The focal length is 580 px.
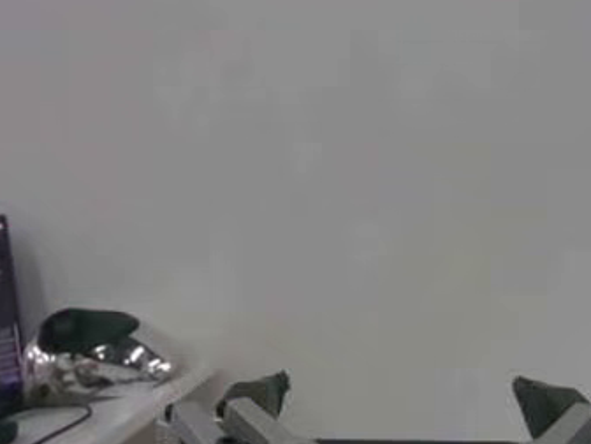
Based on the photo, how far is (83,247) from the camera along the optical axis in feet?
2.763

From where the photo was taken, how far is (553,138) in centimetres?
65.8

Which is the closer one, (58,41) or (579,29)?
(579,29)

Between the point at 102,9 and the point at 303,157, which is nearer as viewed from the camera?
the point at 303,157

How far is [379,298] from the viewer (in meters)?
0.723

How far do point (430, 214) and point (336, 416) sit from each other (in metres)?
0.288

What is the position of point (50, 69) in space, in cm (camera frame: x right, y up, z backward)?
(-32.9, 20.6, -85.4)

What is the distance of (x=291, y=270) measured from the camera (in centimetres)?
75.6

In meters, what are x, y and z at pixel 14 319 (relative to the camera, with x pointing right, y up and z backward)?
(-0.371, -0.132, -0.829)

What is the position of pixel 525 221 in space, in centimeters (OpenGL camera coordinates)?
(27.7, 0.1, -66.8)

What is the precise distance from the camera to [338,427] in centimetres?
74.2

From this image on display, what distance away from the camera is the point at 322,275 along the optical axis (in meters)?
0.744

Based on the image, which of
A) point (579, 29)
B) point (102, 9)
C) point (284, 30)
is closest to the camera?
point (579, 29)

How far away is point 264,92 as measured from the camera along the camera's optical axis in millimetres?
765

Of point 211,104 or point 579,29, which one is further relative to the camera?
point 211,104

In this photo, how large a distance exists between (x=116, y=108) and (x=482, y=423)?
2.072ft

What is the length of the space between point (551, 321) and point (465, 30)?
366 millimetres

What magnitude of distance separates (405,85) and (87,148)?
0.439 meters

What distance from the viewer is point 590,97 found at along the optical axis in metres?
0.645

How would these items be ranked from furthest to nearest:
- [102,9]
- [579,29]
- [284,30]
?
1. [102,9]
2. [284,30]
3. [579,29]

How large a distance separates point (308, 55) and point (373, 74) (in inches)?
3.45

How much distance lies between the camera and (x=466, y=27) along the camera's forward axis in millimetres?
689

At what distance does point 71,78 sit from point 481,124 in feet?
1.813
